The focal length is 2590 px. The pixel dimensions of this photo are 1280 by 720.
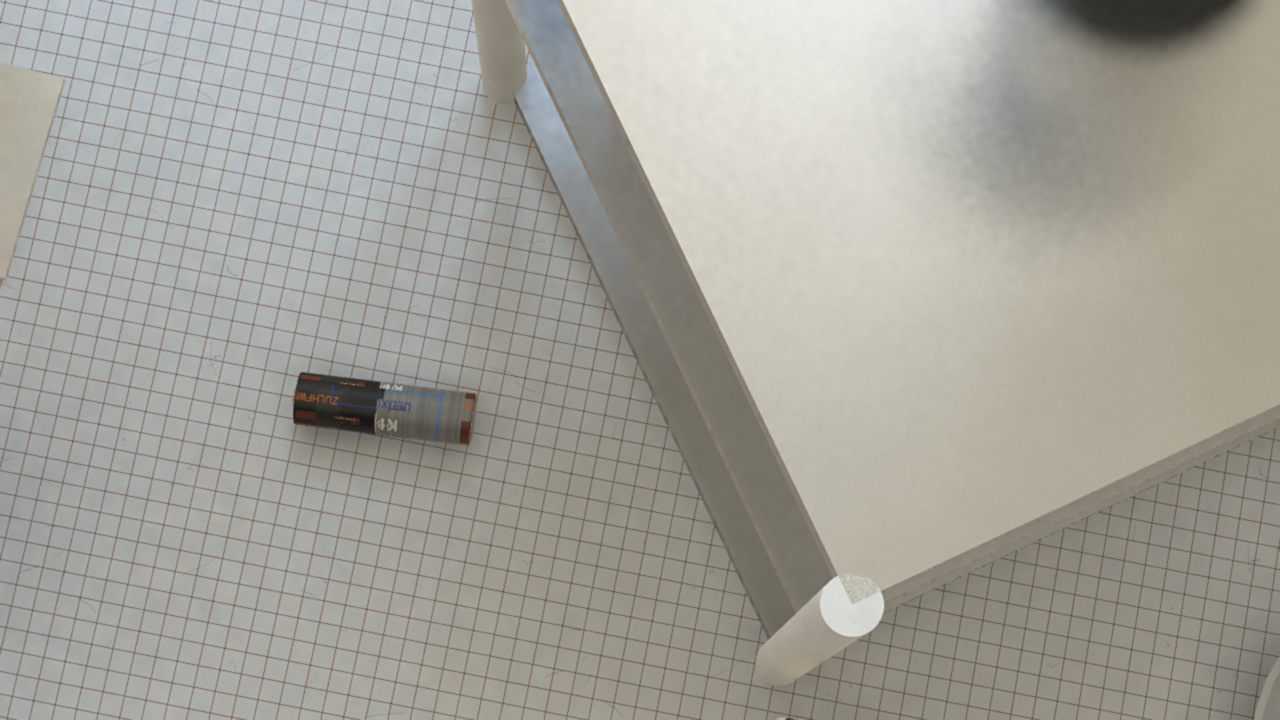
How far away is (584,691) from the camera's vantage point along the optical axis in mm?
1016

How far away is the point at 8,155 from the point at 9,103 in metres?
0.022

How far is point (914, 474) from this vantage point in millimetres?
752

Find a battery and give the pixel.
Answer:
[384, 408]

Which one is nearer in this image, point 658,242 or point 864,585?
point 864,585

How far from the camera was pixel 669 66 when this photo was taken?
2.533 ft

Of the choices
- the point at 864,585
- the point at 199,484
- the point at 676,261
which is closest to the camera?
the point at 864,585

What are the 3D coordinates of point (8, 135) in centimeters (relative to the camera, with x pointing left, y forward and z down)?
(25.5, 104.6, -9.0)

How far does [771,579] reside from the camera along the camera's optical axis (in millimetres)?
1012

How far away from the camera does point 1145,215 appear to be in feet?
2.518

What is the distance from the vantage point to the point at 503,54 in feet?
3.241

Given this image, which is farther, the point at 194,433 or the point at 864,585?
the point at 194,433

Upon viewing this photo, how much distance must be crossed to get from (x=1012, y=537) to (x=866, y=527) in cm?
14.8

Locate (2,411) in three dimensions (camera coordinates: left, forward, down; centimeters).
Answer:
(25.3, 103.0, 2.0)

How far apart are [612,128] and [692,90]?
0.137 m

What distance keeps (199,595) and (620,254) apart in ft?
0.701

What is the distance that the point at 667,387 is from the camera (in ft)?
3.361

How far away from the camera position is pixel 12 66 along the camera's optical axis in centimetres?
105.1
